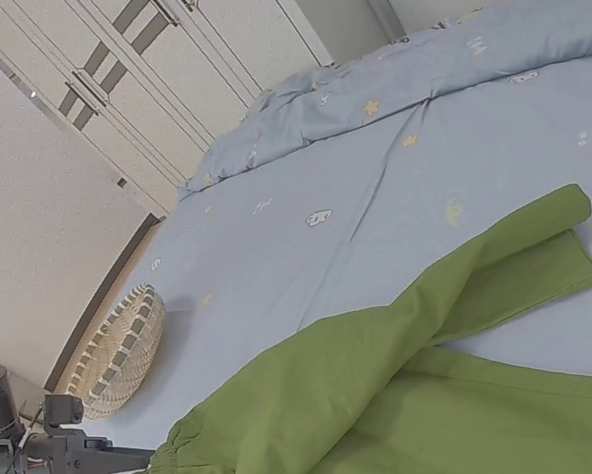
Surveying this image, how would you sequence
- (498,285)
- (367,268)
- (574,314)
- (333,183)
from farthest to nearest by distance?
1. (333,183)
2. (367,268)
3. (498,285)
4. (574,314)

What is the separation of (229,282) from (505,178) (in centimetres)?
46.1

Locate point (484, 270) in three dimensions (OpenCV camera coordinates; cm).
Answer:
(16.8, 2.5, 31.5)

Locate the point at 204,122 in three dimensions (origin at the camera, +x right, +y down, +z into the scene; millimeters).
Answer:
(-421, -514, 1787)

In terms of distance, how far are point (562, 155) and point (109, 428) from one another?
824 mm

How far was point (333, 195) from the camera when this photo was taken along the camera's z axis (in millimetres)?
643

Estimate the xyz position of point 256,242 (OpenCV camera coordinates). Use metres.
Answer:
(-0.071, 0.009, 0.705)

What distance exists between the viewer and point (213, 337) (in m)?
0.576

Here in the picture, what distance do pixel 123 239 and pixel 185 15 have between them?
8.705 ft

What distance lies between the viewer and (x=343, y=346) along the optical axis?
0.300 m

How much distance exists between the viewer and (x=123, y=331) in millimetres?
806

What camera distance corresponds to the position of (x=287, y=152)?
0.951m

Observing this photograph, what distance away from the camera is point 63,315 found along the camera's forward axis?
312.0 centimetres

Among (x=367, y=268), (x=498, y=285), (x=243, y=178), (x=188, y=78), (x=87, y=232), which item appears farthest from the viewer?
(x=87, y=232)

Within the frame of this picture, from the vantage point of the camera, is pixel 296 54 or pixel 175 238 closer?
pixel 175 238

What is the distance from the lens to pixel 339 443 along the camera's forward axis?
0.957 feet

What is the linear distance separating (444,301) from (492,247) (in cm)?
6.5

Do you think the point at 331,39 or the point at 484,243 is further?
the point at 331,39

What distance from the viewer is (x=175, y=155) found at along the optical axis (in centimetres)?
203.3

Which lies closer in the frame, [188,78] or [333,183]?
[333,183]

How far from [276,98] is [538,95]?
0.826 meters

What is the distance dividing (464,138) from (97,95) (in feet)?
6.334

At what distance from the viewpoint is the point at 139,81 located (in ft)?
5.688
